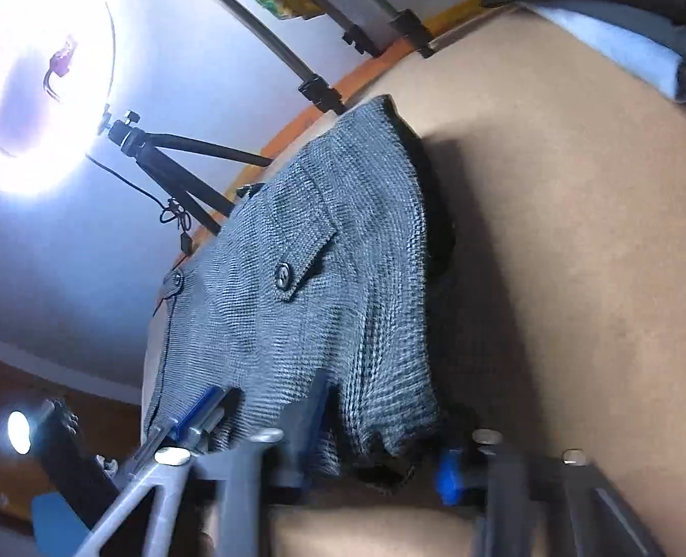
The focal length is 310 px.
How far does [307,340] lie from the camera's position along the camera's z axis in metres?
0.156

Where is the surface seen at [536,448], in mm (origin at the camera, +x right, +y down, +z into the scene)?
(69, 61, 85)

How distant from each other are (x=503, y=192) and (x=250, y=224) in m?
0.186

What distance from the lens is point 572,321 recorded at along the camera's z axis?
0.304 feet

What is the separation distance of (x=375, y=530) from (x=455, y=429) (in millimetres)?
84

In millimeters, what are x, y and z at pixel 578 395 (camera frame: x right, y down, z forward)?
(82, 41, 81)

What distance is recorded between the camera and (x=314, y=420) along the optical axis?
0.089m

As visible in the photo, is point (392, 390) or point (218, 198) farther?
point (218, 198)

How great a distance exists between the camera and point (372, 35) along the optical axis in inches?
11.29

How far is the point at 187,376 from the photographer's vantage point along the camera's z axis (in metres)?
0.277

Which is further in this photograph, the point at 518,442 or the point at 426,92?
the point at 426,92

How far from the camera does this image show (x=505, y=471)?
5.7 centimetres

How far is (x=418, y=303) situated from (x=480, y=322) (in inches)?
1.62

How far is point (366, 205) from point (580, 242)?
101 mm

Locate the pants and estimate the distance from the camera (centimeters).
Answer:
(315,299), 16.8 centimeters

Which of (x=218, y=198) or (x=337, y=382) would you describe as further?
(x=218, y=198)

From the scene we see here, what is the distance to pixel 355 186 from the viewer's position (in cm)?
16.0

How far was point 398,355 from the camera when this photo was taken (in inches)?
3.69
